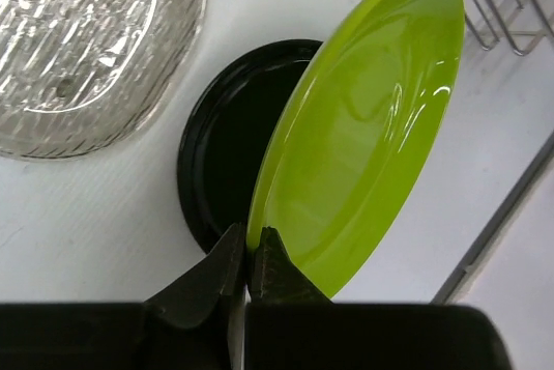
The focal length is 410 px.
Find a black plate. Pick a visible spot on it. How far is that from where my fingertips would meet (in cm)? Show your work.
Where the fingertips would meet: at (254, 236), depth ≈ 14.9 cm
Black plate: at (231, 123), depth ≈ 22.5 cm
Ahead = object depth - fingertip depth = 22.5 - 14.9 = 7.6 cm
Right of the fingertips ≈ -1.5 cm
Down from the fingertips ≈ -5.4 cm
Total distance = sqrt(ahead^2 + right^2 + down^2) = sqrt(7.6^2 + (-1.5)^2 + (-5.4)^2) = 9.4 cm
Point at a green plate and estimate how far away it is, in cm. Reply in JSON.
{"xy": [353, 137], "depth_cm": 19.1}
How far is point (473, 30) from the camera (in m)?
0.295
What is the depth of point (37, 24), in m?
0.188
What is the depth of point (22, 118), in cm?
19.4
